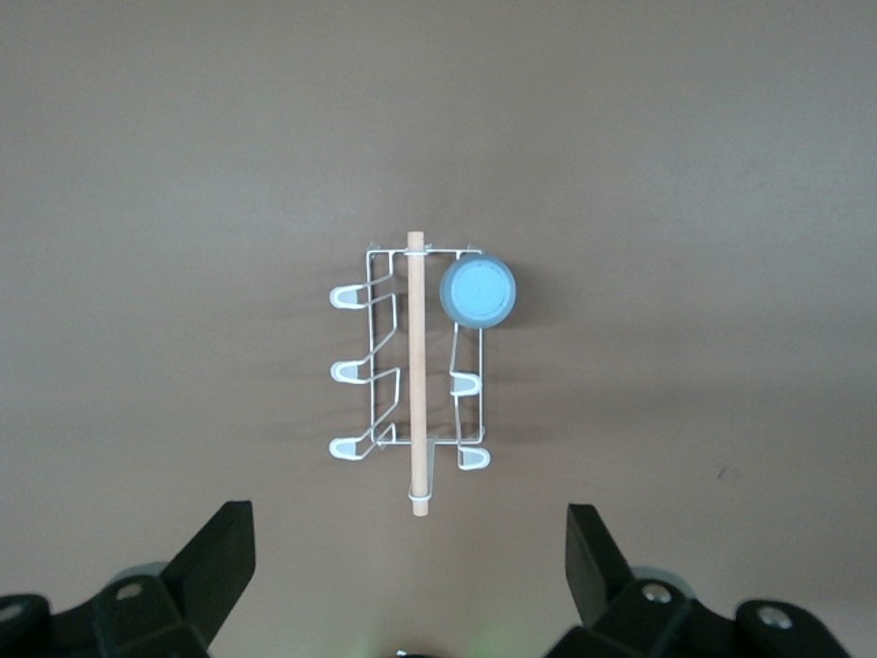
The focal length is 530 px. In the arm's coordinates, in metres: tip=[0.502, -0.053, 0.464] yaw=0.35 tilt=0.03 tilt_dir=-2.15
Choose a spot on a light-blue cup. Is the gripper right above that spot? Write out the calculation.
Light-blue cup: at (476, 294)
Where the gripper would land: (444, 345)
Gap right in the picture ~ 0.033 m
Gap up in the picture ~ 0.065 m
Picture right, in the arm's axes = (cos(yaw), sin(yaw)) = (cos(0.35), sin(0.35)) = (0.939, 0.343)
Picture up, in the arm's axes = (-sin(yaw), cos(yaw)) = (-0.343, 0.939)
Move = gap right * picture right + gap up * picture up = 0.033 * (0.939, 0.343) + 0.065 * (-0.343, 0.939) = (0.009, 0.072) m
Goal = tip + move = (0.502, -0.053) + (0.009, 0.072) = (0.511, 0.019) m
Length of the move = sqrt(0.009**2 + 0.072**2) = 0.073 m
Lined up (within 0.02 m)? 0.073 >= 0.02, so no
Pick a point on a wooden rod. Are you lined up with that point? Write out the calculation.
Wooden rod: at (415, 239)
Where the gripper would land: (444, 345)
Gap right in the picture ~ -0.017 m
Gap up in the picture ~ 0.112 m
Picture right, in the arm's axes = (cos(yaw), sin(yaw)) = (cos(0.35), sin(0.35)) = (0.939, 0.343)
Picture up, in the arm's axes = (-sin(yaw), cos(yaw)) = (-0.343, 0.939)
Move = gap right * picture right + gap up * picture up = -0.017 * (0.939, 0.343) + 0.112 * (-0.343, 0.939) = (-0.054, 0.099) m
Goal = tip + move = (0.502, -0.053) + (-0.054, 0.099) = (0.448, 0.046) m
Length of the move = sqrt((-0.054)**2 + 0.099**2) = 0.113 m
Lined up (within 0.02 m)? 0.113 >= 0.02, so no
